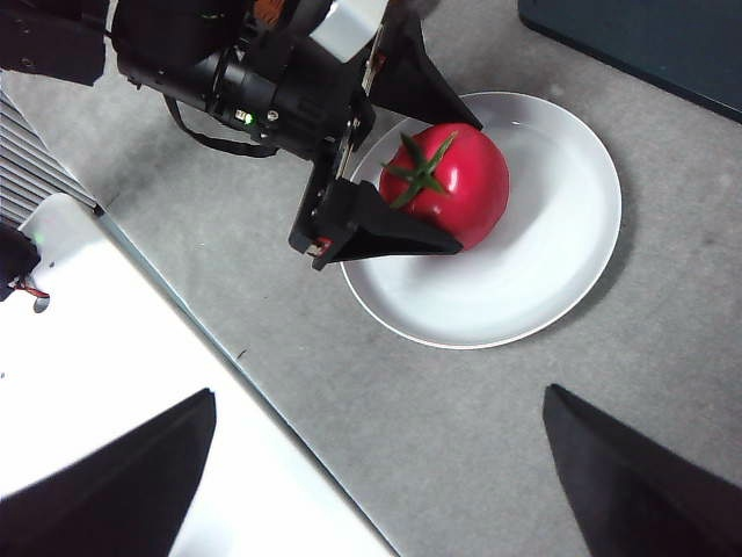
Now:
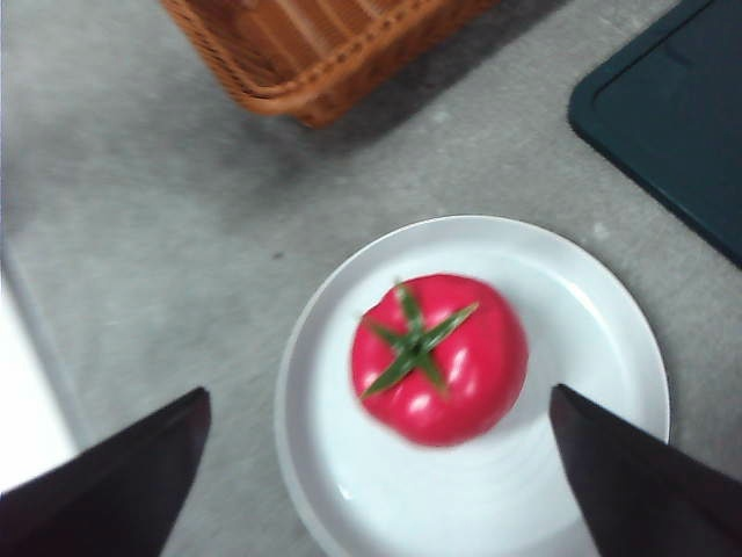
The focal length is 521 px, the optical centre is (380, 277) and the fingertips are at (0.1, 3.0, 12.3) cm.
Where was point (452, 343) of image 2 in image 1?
[445, 163]
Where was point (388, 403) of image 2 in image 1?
[410, 210]
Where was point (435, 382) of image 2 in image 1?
[439, 192]
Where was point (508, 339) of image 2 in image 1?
[487, 155]
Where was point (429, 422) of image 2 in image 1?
[439, 218]
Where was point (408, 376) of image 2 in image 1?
[420, 192]
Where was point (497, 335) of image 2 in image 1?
[477, 152]
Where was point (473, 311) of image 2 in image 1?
[458, 140]
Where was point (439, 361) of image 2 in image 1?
[439, 178]
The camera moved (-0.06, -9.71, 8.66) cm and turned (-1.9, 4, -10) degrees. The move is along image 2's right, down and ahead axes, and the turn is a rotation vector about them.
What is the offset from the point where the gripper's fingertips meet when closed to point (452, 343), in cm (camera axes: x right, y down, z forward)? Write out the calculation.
In image 1: (445, 163)
Lens distortion: small
Corrected for the turn = (445, 163) rotated by (1.9, -4, 10) degrees = (429, 156)
Parallax in y = 156 − 343 = -187 px
Pixels from centre = 156 − 277 = -121 px
Depth = (focal length × move down − pixels from centre × move ahead) / parallax = (521 × (-9.71) − (-121) × 8.66) / (-187) = (-5058.91 − (-1047.86)) / (-187) = -4011.05 / (-187) = 21.4 cm
Right of the camera = (x − centre x) × depth / focal length = (452 − 380) × 21.4 / 521 = 3.0 cm
Down from the camera = (y − centre y) × depth / focal length = (343 − 277) × 21.4 / 521 = 2.7 cm
From the fingertips = (right, down, depth) − fingertips = (3.0, 2.7, 21.4) − (0.1, 3.0, 12.3) = (2.9, -0.3, 9.1) cm
Would closing now pinch that exact spot? no
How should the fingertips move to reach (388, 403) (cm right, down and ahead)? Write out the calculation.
In image 1: (410, 210)
Lens distortion: small
Corrected for the turn = (410, 210) rotated by (1.9, -4, 10) degrees = (387, 196)
Parallax in y = 196 − 403 = -207 px
Pixels from centre = 196 − 277 = -81 px
Depth = (focal length × move down − pixels from centre × move ahead) / parallax = (521 × (-9.71) − (-81) × 8.66) / (-207) = (-5058.91 − (-701.46)) / (-207) = -4357.45 / (-207) = 21.1 cm
Right of the camera = (x − centre x) × depth / focal length = (388 − 380) × 21.1 / 521 = 0.3 cm
Down from the camera = (y − centre y) × depth / focal length = (403 − 277) × 21.1 / 521 = 5.1 cm
From the fingertips = (right, down, depth) − fingertips = (0.3, 5.1, 21.1) − (0.1, 3.0, 12.3) = (0.2, 2.1, 8.8) cm
Would closing now pinch that exact spot? no
